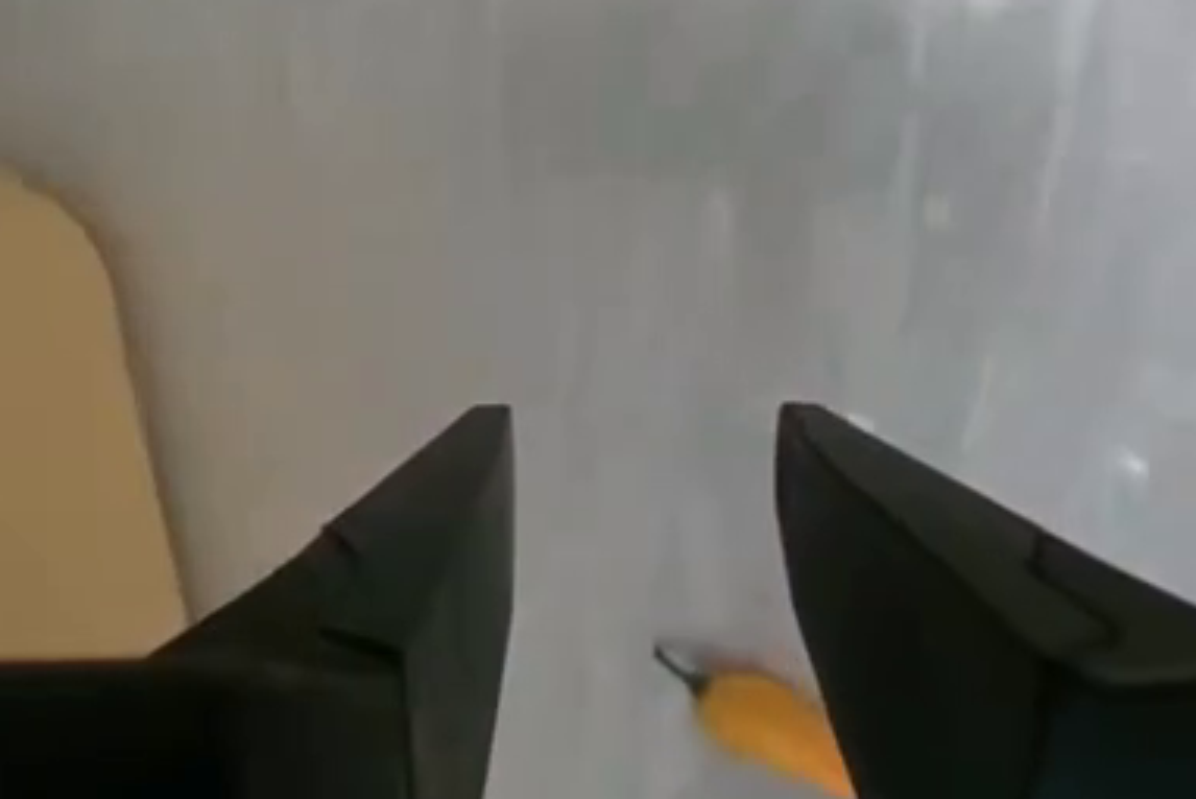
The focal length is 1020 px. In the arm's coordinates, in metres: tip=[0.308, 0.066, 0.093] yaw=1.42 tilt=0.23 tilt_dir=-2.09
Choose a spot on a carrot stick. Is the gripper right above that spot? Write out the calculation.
Carrot stick: at (765, 719)
Spot straight below the gripper: (711, 233)
Error right in the image ≈ 0.017 m
Error up in the image ≈ -0.113 m
Image right, in the arm's axes = (cos(yaw), sin(yaw)) = (cos(1.42), sin(1.42)) = (0.150, 0.989)
Image up, in the arm's axes = (-sin(yaw), cos(yaw)) = (-0.989, 0.150)
Move = error right × image right + error up × image up = 0.017 × (0.150, 0.989) + (-0.113) × (-0.989, 0.150) = (0.114, 0.000) m
Goal = tip + move = (0.308, 0.066) + (0.114, 0.000) = (0.422, 0.066) m
Length of the move = √(0.114² + 0.000²) = 0.114 m
Lined up (within 0.02 m)? 0.114 ≥ 0.02, so no
